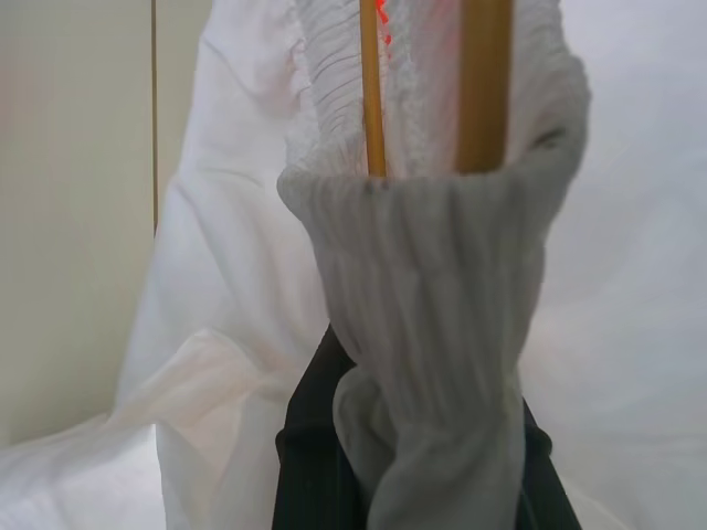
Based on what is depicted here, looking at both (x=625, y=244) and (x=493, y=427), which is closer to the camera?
(x=493, y=427)

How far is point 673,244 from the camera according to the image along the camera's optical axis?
12.4cm

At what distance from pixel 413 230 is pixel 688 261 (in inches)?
3.46

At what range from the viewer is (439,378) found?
0.221ft

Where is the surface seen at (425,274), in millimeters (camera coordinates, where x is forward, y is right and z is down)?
(88, 15, 1)

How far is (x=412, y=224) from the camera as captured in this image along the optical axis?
9.3 cm

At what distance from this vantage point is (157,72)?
249 millimetres

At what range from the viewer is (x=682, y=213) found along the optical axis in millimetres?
124

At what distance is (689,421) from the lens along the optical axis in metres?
0.117

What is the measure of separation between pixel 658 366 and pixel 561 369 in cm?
2.6

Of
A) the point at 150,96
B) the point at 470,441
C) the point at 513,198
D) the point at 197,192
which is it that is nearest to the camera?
the point at 470,441

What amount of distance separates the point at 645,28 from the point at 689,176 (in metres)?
0.051

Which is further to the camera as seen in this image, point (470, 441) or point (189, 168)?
point (189, 168)

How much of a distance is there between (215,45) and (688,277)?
0.203 metres

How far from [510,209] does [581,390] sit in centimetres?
6.4

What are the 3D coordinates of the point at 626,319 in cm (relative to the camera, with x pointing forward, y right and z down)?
(12.5, 8.0, 1.5)

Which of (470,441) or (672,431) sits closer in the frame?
(470,441)

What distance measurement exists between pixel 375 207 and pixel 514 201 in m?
0.034

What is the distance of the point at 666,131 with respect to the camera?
0.128 metres

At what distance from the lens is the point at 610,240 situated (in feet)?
0.422

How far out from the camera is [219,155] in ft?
0.595

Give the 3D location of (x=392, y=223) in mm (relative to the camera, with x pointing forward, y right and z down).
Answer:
(92, 8, -9)

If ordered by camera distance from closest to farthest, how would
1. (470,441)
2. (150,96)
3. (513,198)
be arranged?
(470,441)
(513,198)
(150,96)
